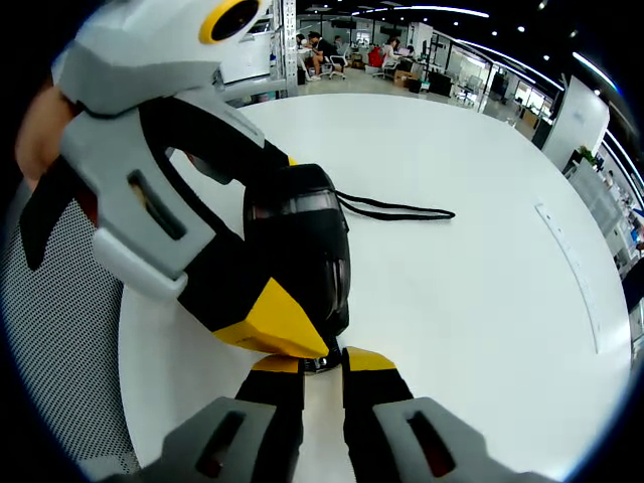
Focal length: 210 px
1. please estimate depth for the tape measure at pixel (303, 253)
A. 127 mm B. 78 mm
B. 78 mm
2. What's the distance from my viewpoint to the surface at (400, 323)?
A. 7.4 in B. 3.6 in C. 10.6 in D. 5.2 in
D. 5.2 in
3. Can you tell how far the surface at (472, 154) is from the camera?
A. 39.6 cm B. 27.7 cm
B. 27.7 cm
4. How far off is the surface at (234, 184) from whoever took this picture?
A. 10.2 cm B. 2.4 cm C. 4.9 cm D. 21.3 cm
D. 21.3 cm
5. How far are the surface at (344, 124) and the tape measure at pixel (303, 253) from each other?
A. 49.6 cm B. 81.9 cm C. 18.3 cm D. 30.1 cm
D. 30.1 cm
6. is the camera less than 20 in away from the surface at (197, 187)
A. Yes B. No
A. Yes
